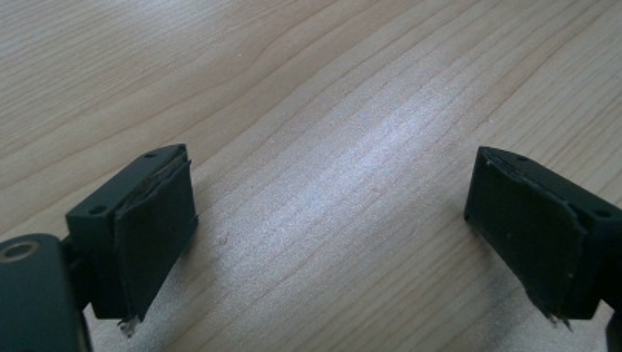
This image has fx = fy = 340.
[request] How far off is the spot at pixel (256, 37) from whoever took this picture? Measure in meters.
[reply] The spot at pixel (256, 37) sits about 0.131 meters away.
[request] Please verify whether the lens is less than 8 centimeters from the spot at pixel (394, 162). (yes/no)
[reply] No.
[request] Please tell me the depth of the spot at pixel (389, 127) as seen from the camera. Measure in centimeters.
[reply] It's roughly 11.7 centimeters from the lens.
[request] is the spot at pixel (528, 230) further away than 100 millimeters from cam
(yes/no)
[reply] No.
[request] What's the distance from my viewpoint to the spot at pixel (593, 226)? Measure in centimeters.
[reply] Approximately 6.1 centimeters.
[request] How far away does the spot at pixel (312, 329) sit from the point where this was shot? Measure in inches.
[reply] I'd estimate 3.6 inches.
